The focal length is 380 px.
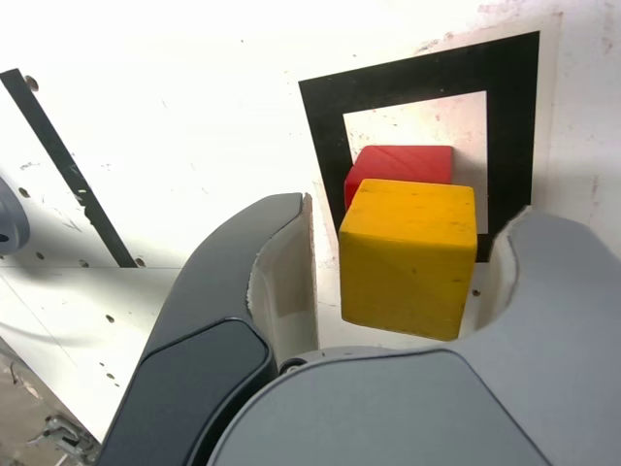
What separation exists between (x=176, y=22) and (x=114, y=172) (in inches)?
4.39

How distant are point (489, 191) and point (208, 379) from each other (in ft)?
0.523

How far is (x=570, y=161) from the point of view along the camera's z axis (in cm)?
16.0

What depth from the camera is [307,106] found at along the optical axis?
0.599 ft

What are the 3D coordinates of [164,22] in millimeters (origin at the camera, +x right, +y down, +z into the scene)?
(-69, -102, 182)

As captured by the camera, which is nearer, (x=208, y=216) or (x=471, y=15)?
(x=471, y=15)

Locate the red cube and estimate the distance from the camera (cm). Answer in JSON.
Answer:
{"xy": [403, 161], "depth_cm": 16.5}

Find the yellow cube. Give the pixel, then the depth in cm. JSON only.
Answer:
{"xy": [409, 254], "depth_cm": 11.4}

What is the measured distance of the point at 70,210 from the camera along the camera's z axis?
28.5cm

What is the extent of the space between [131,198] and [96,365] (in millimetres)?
274

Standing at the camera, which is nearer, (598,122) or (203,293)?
(203,293)

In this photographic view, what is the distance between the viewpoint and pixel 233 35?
0.175 metres

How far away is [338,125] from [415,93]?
0.039m

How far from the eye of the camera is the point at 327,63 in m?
0.169

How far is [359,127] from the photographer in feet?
0.592

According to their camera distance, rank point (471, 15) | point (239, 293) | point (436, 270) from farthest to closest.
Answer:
point (471, 15), point (436, 270), point (239, 293)

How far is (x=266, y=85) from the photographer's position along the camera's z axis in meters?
0.183

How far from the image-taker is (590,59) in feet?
0.455

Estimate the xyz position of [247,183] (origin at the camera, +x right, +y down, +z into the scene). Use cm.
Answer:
(-3.5, -2.9, 21.9)
